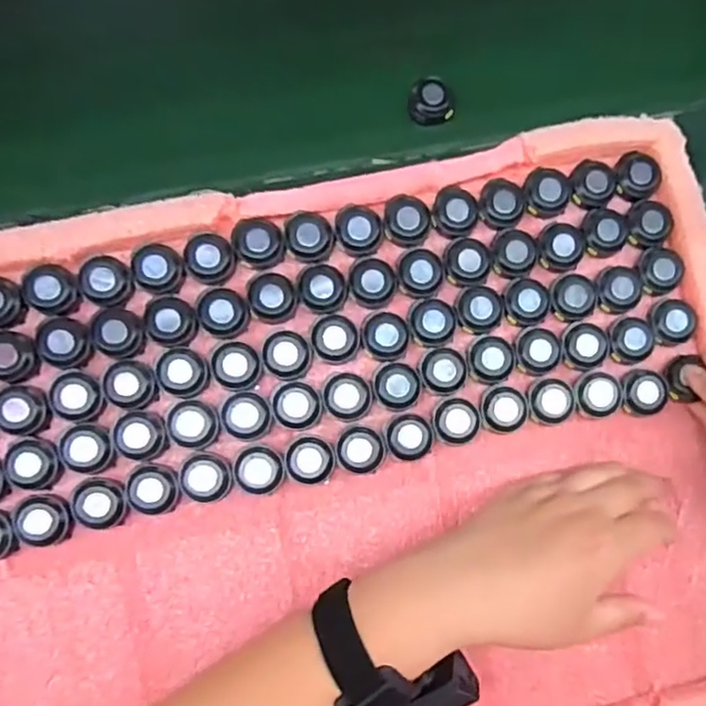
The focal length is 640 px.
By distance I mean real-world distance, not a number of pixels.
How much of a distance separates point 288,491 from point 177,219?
0.173 meters

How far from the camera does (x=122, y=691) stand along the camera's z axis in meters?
0.367

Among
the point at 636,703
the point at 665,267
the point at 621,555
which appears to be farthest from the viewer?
the point at 665,267

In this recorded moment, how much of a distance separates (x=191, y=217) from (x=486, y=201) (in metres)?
0.179

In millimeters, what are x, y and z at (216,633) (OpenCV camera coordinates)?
(-79, 167, 370)

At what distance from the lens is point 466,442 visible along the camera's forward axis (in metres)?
0.386

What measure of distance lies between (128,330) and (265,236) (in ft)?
0.319

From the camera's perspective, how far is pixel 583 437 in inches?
15.19

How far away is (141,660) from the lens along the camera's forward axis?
0.369 meters

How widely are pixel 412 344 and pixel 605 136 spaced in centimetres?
18.4

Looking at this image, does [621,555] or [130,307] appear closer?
[621,555]

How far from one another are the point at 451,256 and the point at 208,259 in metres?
0.146

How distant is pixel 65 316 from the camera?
1.316ft

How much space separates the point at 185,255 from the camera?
403 millimetres

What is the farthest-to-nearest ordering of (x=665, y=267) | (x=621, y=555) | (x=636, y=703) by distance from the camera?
(x=665, y=267) → (x=636, y=703) → (x=621, y=555)

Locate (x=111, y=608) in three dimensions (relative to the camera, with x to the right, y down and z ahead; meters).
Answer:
(-0.140, 0.152, 0.377)

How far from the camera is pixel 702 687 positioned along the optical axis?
34.6cm

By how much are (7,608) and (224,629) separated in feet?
0.404

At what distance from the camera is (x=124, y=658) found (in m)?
0.371

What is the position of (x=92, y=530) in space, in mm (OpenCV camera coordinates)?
(-150, 107, 384)

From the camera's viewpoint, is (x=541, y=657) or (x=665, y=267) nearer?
(x=541, y=657)

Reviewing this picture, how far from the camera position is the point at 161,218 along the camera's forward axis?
0.403 m

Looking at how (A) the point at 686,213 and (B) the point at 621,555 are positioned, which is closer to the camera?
(B) the point at 621,555
